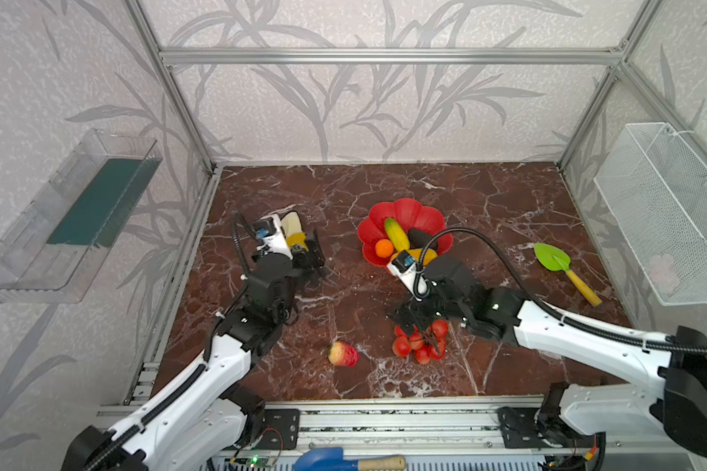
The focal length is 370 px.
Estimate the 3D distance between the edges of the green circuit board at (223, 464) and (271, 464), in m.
0.09
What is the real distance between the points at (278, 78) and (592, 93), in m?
0.90
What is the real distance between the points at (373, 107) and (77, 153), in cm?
72.6
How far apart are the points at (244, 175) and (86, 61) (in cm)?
53.1
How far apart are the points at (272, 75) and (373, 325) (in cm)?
71.4
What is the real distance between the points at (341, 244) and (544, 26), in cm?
77.3
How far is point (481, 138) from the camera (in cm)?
121.7
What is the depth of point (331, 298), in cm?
94.4
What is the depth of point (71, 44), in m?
0.71
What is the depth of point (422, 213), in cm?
106.9
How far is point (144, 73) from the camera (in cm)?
93.4
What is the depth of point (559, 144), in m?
1.23
